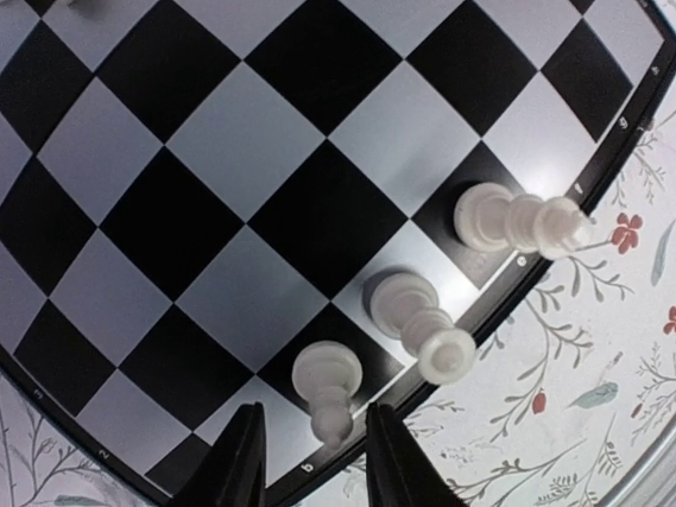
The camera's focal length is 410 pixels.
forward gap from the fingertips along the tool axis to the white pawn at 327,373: 1.2 centimetres
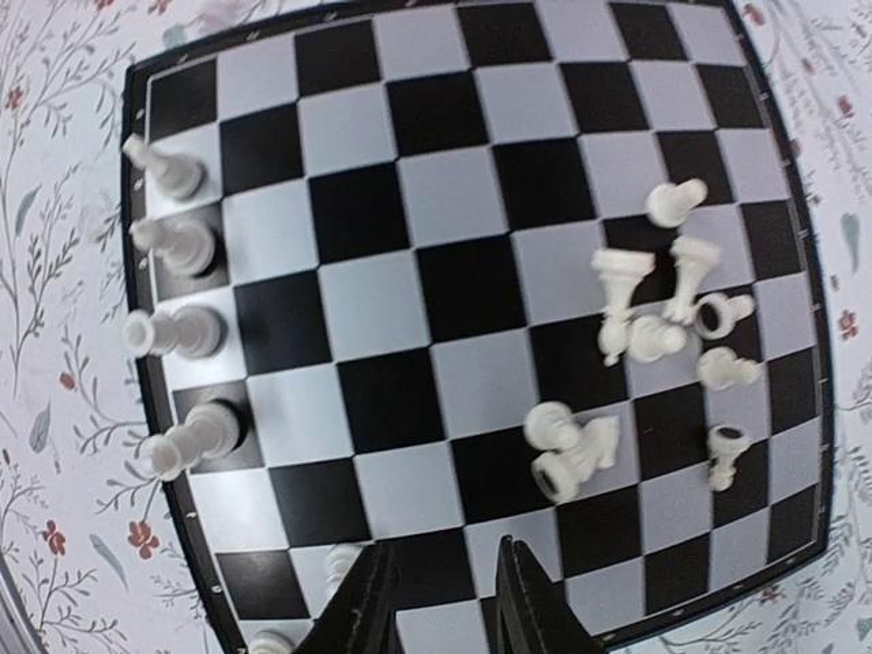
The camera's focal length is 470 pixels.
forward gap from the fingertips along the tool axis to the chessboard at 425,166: 9.6 centimetres
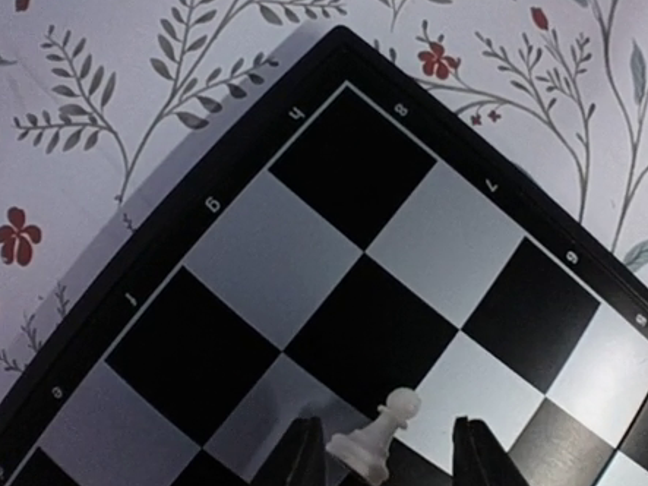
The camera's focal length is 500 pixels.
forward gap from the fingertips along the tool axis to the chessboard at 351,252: 4.1 centimetres
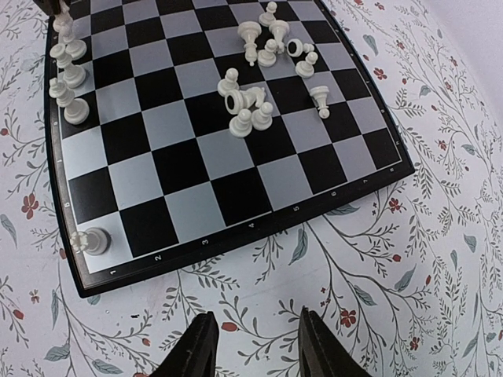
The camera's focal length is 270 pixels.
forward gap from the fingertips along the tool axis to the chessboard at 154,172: 9.2 centimetres
